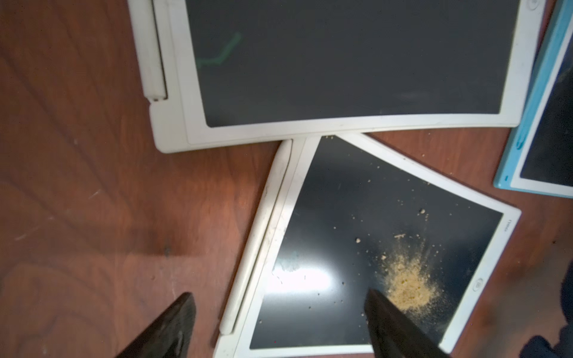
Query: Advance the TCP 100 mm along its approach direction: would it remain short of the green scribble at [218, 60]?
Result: Nope
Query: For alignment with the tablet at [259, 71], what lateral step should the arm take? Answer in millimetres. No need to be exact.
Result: left 11
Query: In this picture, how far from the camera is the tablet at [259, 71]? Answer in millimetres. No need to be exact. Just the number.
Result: 100
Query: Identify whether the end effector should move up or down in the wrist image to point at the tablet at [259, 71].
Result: up
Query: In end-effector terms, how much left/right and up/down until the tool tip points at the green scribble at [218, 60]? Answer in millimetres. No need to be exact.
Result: left 30, up 94
